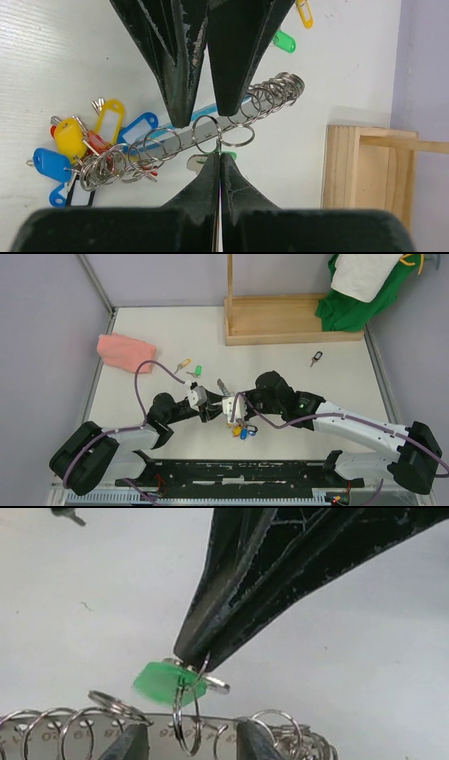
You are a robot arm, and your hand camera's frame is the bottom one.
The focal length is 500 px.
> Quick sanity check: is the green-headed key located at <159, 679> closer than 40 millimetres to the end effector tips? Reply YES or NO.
YES
